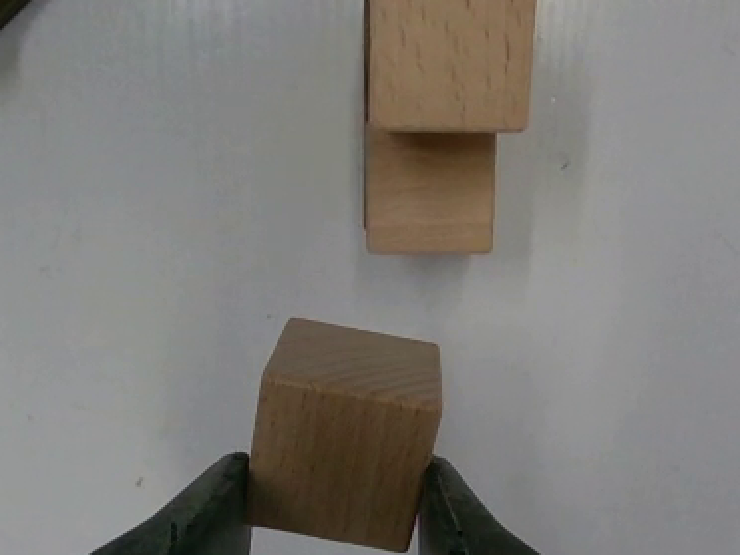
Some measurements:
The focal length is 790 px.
the tan cube depth value (centimeters) ... 13.0
the tan cube est. width (centimeters) ... 3.0
the started tower distance from lens (centimeters) ... 14.3
